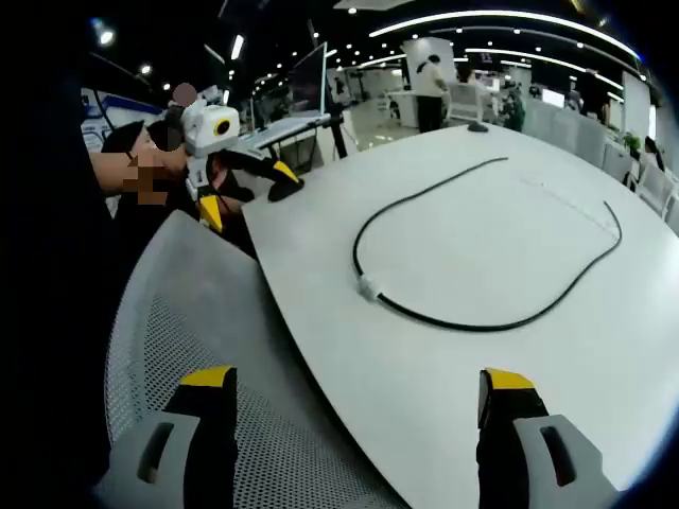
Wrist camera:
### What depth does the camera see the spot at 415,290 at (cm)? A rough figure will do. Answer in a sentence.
That's 26 centimeters.

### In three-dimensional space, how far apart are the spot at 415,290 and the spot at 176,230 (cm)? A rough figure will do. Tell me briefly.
Roughly 34 centimeters in a straight line.

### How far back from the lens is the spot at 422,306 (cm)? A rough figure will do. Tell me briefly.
Estimated at 24 centimeters.

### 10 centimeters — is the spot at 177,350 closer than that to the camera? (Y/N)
N

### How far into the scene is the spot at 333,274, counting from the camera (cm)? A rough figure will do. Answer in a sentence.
The spot at 333,274 sits about 32 centimeters away.

